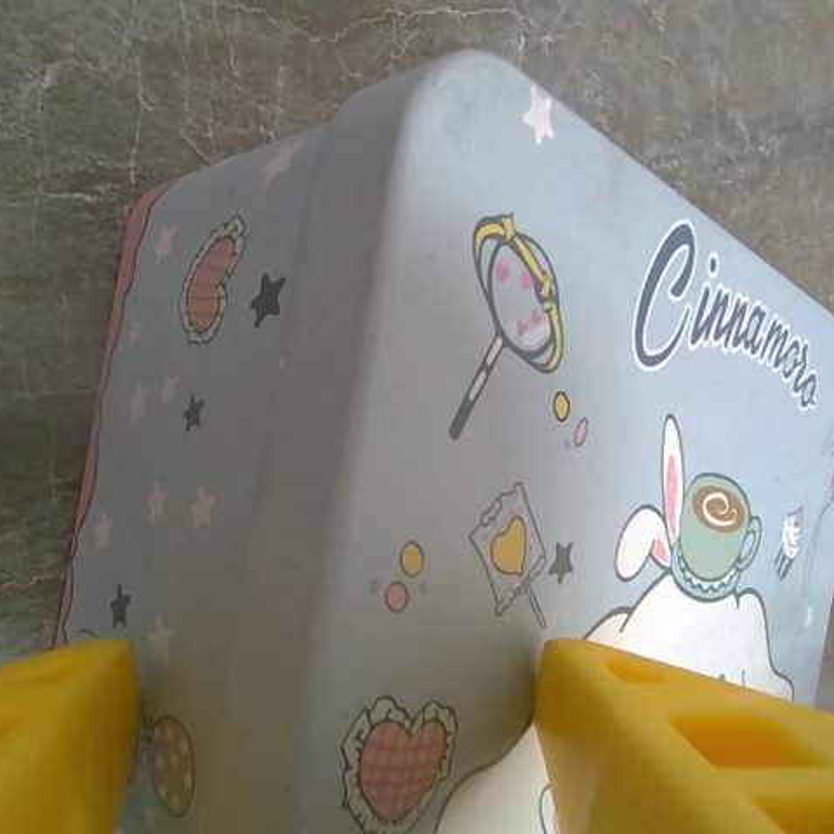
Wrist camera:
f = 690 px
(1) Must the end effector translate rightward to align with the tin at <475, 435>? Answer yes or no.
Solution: yes
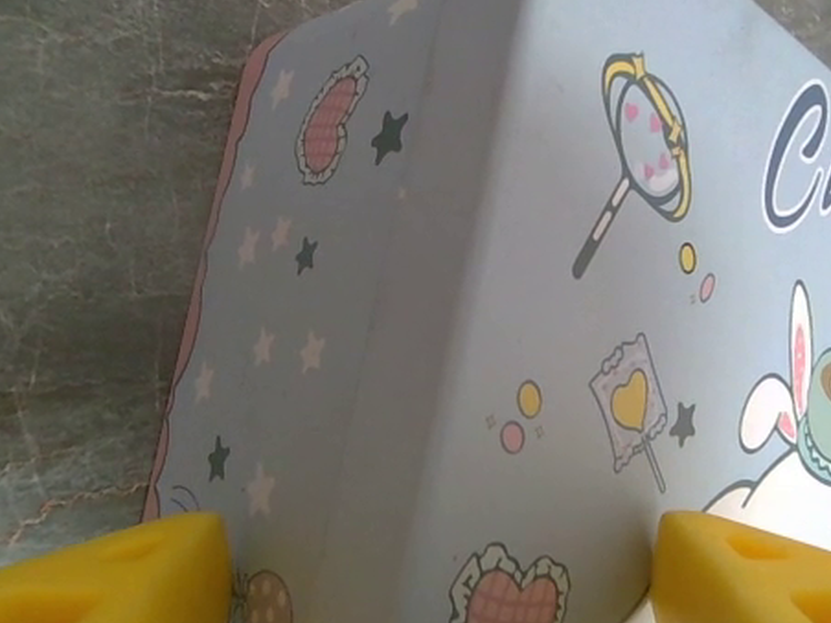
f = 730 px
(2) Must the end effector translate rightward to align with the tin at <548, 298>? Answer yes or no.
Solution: yes
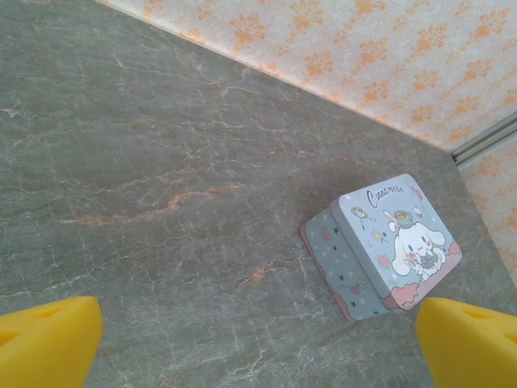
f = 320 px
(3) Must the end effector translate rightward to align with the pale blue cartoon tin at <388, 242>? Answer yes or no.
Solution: yes
